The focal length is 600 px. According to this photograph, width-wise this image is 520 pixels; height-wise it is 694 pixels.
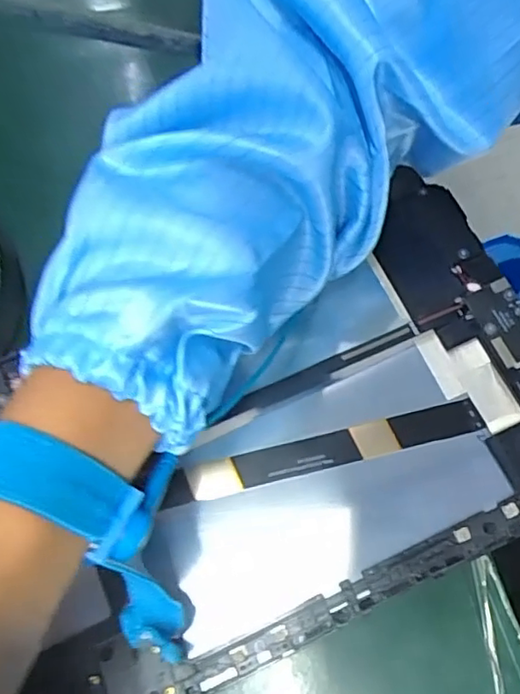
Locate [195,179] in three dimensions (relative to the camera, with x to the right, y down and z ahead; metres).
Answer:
(-0.019, -0.052, 0.200)

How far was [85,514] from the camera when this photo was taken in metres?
0.162

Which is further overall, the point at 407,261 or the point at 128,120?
the point at 407,261

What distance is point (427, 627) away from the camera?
0.216 meters

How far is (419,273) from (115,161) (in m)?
0.126

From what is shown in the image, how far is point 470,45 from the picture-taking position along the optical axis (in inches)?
7.87

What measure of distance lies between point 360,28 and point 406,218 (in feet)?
0.282

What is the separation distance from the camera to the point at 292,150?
0.623 feet

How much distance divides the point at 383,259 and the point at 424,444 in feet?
0.269

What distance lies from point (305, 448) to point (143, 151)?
4.56 inches

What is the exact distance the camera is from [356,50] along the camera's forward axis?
0.645 ft

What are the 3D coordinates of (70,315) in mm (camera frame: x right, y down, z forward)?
(-52, -8, 179)

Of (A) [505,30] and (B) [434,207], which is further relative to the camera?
(B) [434,207]

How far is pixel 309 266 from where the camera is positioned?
226 mm

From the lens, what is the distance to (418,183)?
27.0 centimetres

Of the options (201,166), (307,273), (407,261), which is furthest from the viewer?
(407,261)

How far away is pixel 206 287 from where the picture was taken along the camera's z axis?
17.8 centimetres

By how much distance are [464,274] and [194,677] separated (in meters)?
0.186

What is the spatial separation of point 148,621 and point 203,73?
6.82 inches

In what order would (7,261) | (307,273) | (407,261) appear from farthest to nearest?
1. (7,261)
2. (407,261)
3. (307,273)

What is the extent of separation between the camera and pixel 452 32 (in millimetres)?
202

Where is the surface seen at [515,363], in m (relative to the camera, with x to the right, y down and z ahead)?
(0.102, 0.007, 0.228)

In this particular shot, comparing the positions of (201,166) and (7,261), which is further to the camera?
(7,261)
